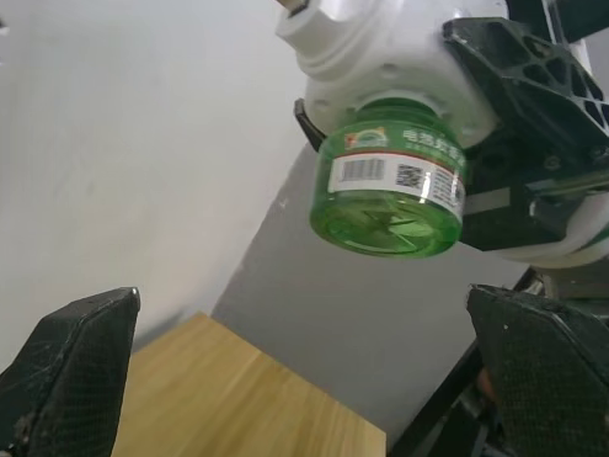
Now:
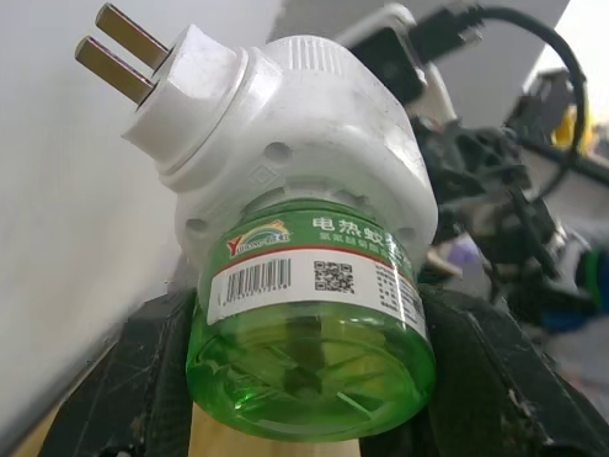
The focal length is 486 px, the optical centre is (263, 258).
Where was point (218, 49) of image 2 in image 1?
moved
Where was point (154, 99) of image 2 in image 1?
moved
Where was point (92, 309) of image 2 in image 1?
hidden
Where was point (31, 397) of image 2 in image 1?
hidden
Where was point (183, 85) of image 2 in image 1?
moved
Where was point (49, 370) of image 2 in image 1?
hidden
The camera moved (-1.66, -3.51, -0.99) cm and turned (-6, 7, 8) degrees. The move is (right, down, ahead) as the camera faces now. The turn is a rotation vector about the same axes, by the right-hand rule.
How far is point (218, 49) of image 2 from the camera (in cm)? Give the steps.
Match in image 1: it moved, so can't triangulate
Depth by eye ≈ 10.1 cm
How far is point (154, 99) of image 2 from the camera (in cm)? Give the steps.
Match in image 1: it moved, so can't triangulate
Depth by eye ≈ 9.2 cm
